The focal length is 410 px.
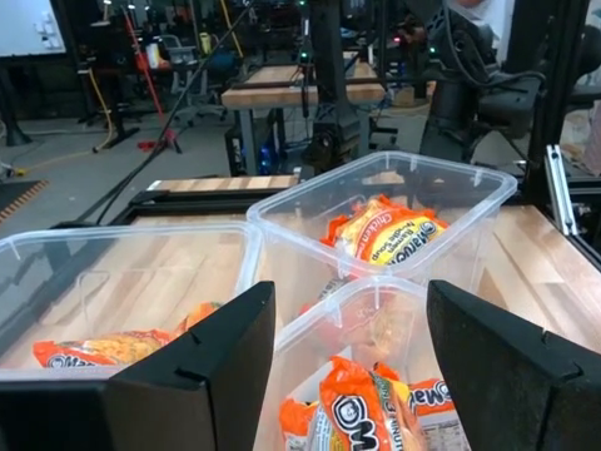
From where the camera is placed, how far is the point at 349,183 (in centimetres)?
51.8

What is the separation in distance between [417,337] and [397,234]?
0.337 ft

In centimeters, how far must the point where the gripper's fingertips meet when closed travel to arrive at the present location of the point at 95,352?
30.6

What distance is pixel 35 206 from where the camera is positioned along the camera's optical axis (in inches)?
119.95

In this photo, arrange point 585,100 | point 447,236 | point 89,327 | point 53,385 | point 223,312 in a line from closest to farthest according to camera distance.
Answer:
point 53,385 → point 223,312 → point 447,236 → point 89,327 → point 585,100

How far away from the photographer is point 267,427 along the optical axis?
253 millimetres

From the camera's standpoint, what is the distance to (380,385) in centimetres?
16.2

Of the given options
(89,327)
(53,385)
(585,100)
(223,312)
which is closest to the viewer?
(53,385)

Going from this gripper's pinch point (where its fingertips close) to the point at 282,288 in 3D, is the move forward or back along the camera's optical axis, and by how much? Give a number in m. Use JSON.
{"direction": "forward", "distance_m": 0.317}

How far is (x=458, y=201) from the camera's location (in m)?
0.504

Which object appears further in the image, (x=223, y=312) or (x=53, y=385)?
(x=223, y=312)

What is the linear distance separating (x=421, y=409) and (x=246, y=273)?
162 mm

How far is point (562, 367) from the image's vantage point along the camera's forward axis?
6.0cm

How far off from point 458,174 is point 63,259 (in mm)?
460

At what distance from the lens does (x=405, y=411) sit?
0.164 m

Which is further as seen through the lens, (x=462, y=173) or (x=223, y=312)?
(x=462, y=173)

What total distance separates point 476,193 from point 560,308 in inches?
6.65

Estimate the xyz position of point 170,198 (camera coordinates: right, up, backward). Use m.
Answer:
(-0.256, 0.053, -0.811)

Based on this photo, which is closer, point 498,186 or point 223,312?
point 223,312

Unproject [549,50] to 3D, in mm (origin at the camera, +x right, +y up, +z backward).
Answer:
(389, 273, -619)

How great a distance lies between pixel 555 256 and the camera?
56.5 cm

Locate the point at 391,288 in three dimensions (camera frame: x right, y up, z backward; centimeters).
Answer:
(6.7, -4.7, -29.8)

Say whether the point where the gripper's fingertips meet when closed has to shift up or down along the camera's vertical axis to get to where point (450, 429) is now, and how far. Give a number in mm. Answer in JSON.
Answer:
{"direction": "down", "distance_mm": 116}

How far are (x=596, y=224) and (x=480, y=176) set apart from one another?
39.2 centimetres

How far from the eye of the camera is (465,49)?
1.721ft

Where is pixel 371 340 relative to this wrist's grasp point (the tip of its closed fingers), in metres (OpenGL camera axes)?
(0.041, -0.068, -0.200)

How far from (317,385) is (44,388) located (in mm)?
253
